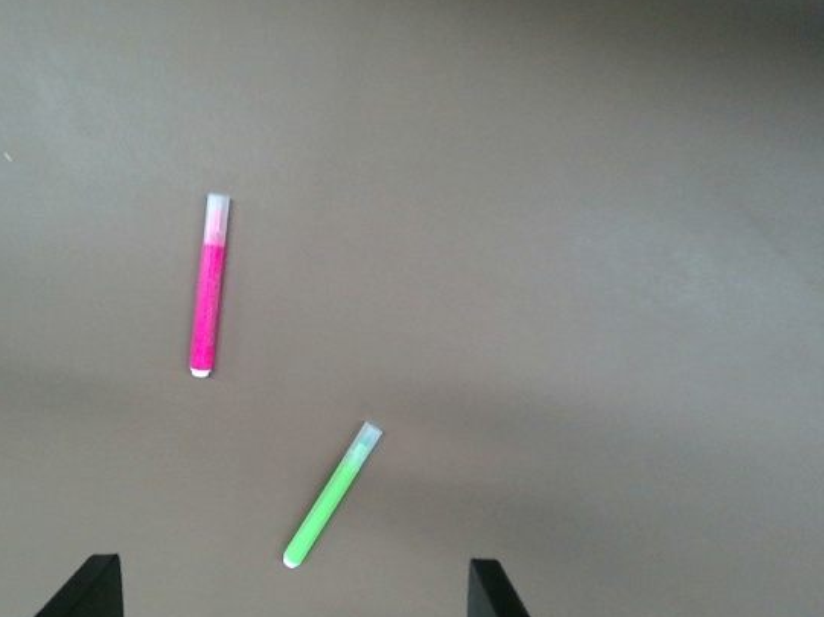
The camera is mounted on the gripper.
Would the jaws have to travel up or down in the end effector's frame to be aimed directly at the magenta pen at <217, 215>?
up
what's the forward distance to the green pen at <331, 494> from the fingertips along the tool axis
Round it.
about 0.29 meters
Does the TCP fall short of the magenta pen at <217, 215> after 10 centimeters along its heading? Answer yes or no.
yes
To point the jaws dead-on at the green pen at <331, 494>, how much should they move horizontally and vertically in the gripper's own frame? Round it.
0.01 meters right / 0.08 meters down
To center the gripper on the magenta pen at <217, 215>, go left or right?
left
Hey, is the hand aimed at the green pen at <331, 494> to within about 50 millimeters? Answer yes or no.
no
